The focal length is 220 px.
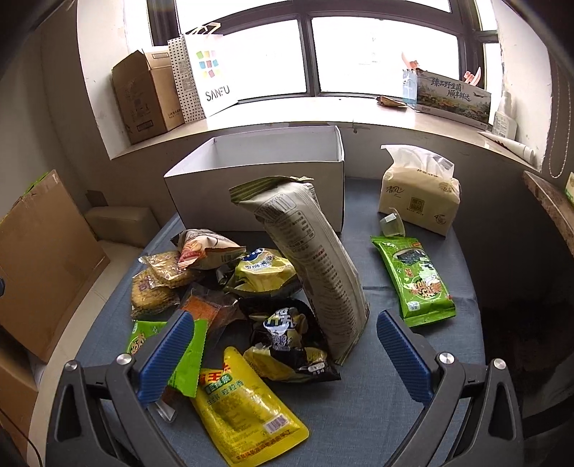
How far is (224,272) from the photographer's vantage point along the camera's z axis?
11.57 inches

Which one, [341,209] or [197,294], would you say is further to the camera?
[341,209]

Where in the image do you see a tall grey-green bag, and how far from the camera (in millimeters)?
[316, 266], 162 millimeters

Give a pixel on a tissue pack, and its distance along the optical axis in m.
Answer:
(420, 194), 0.290 m

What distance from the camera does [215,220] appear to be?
1.217 feet

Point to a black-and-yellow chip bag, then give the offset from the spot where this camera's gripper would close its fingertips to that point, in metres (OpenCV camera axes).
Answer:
[291, 345], offset (0.006, 0.046, 0.046)

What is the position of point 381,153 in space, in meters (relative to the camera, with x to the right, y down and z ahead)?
(0.215, -0.206, 0.415)

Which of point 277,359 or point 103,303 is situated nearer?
point 277,359

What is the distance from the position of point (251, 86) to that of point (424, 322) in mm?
1147

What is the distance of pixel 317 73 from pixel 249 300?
980mm

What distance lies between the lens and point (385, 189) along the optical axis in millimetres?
328

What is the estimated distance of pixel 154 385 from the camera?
64mm

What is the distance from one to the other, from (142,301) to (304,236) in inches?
10.14

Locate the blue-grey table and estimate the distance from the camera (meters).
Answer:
(359, 413), 0.159 meters

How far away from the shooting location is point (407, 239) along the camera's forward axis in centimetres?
29.4

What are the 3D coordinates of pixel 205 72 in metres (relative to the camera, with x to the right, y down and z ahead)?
(-0.315, -0.714, 0.642)

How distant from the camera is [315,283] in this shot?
182 mm

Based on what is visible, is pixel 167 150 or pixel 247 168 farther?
pixel 167 150

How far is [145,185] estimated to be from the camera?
2.304 ft

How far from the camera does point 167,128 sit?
2.222 feet

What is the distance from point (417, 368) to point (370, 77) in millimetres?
1060
